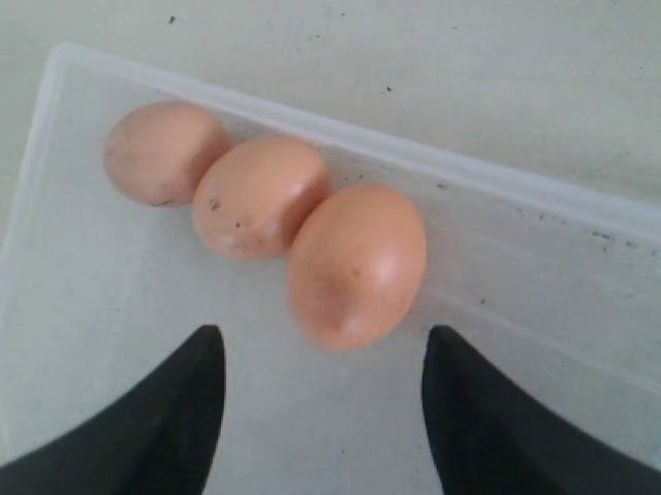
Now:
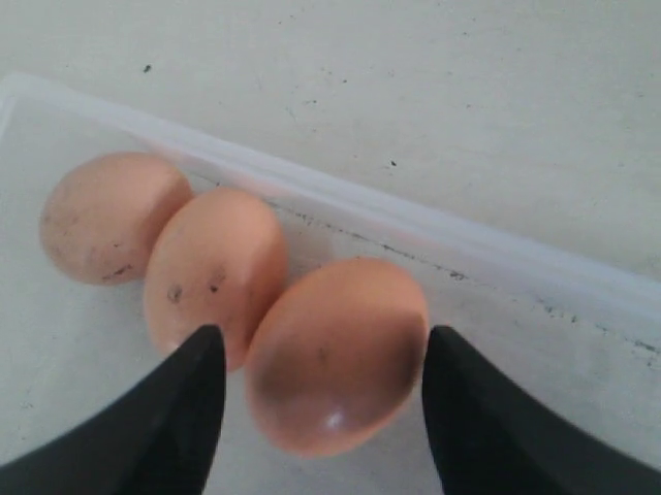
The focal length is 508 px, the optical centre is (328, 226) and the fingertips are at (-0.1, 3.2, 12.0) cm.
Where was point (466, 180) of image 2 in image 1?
[454, 99]
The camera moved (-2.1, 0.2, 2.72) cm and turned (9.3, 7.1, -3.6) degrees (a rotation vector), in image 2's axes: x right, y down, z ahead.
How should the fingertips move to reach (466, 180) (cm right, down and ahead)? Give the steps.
In image 1: (454, 99)
Lens distortion: small
Corrected for the turn = (454, 99) rotated by (-9.3, -7.1, 3.6) degrees = (391, 192)
Disparity in x = 391 - 466 = -75 px
Pixels from centre = 391 - 328 = 63 px
Depth = (focal length × move right - pixels from centre × move ahead) / disparity = (508 × (-2.1) - 63 × 2.72) / (-75) = (-1066.8 - 171.36) / (-75) = -1238.16 / (-75) = 16.5 cm
Right of the camera = (x - centre x) × depth / focal length = (466 - 328) × 16.5 / 508 = 4.5 cm
Down from the camera = (y - centre y) × depth / focal length = (180 - 226) × 16.5 / 508 = -1.5 cm
Offset = (right, down, depth) - fingertips = (4.5, -1.5, 16.5) - (-0.1, 3.2, 12.0) = (4.6, -4.7, 4.5) cm
Between the fingers? no
